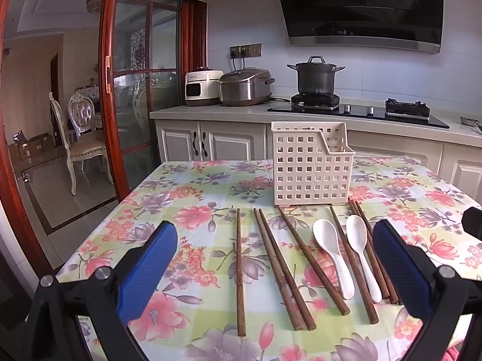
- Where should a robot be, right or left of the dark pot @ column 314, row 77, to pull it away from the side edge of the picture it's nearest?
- left
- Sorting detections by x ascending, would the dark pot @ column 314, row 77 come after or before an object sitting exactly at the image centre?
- after
